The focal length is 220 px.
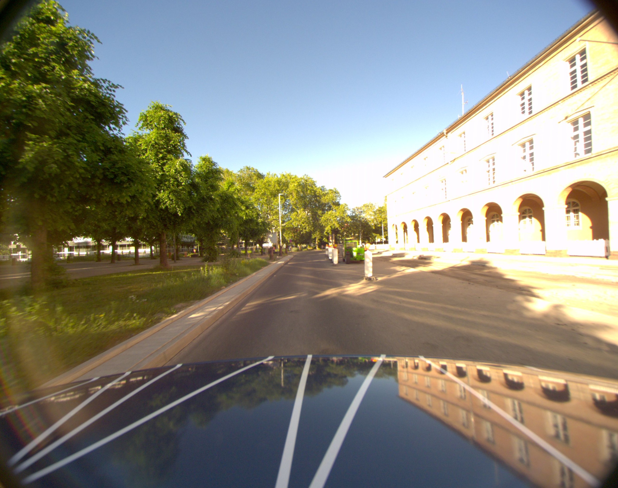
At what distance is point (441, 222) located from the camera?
87.0 feet

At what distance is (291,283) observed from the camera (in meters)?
9.30

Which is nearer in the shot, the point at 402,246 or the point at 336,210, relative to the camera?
the point at 402,246

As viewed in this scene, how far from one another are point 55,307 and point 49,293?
2.37 meters

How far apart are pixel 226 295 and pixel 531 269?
1538cm

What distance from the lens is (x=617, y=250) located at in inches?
453

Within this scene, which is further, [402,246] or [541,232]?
[402,246]

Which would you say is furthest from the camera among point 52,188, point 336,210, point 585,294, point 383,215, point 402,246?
point 383,215

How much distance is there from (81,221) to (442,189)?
33348 mm

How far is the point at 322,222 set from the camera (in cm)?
5785

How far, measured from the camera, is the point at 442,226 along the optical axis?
30.1 metres

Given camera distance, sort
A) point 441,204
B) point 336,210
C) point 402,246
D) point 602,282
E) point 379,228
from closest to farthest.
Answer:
point 602,282 < point 441,204 < point 402,246 < point 336,210 < point 379,228

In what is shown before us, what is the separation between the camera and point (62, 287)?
7604 mm

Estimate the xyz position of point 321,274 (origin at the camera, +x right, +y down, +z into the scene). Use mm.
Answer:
(618, 1522, 11953)

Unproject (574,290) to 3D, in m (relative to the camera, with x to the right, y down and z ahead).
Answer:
(8.98, 1.50, 7.37)

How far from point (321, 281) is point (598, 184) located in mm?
16549

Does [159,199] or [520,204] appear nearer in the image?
[159,199]

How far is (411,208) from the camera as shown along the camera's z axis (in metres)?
32.1

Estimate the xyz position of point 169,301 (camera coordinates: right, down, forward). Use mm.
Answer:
(-3492, 1375, 5395)

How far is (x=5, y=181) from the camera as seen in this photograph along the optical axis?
6.25m

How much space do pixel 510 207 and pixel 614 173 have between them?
19.3ft

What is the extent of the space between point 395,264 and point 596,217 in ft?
43.1

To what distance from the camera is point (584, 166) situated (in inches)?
500
